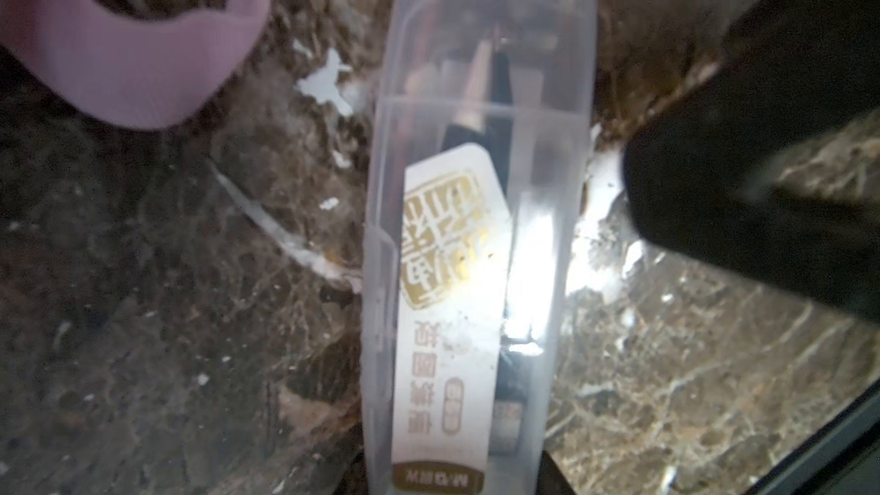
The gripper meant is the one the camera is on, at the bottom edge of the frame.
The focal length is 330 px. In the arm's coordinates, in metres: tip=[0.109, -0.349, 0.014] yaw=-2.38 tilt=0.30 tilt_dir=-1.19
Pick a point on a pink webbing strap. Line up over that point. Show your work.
Pink webbing strap: at (137, 71)
Going straight down, the gripper lands at: (448, 470)
Gap right in the picture ≈ -0.057 m
Gap up in the picture ≈ 0.090 m
Picture right, in the arm's axes = (cos(yaw), sin(yaw)) = (cos(-2.38), sin(-2.38)) = (-0.724, -0.690)
Picture up, in the arm's axes = (-sin(yaw), cos(yaw)) = (0.690, -0.724)
Move = gap right * picture right + gap up * picture up = -0.057 * (-0.724, -0.690) + 0.090 * (0.690, -0.724) = (0.103, -0.026) m
Goal = tip + move = (0.109, -0.349) + (0.103, -0.026) = (0.212, -0.375) m
Length of the move = sqrt(0.103^2 + (-0.026)^2) = 0.106 m
Already lined up (within 0.02 m)? 0.106 >= 0.02, so no
